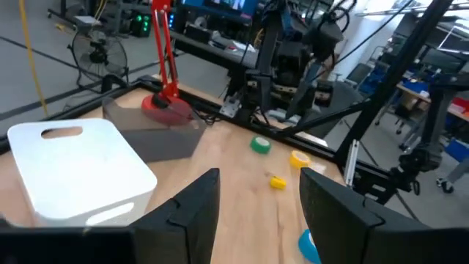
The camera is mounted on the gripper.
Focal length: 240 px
<question>Please report the distance between the fingertips and the blue tape. I need it in cm.</question>
<answer>38.2 centimeters</answer>
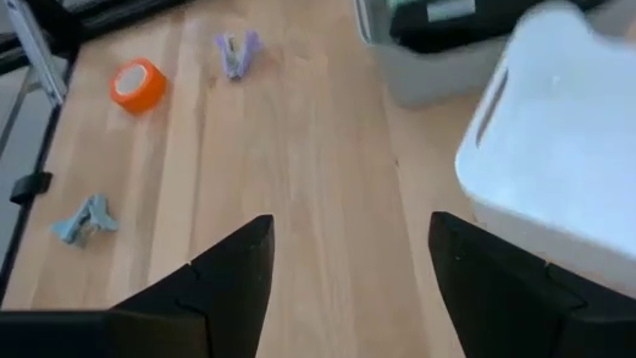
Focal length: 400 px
<question>Please report the distance between the fingertips and the grey bin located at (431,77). I need it in cm.</question>
<answer>22.3 centimeters</answer>
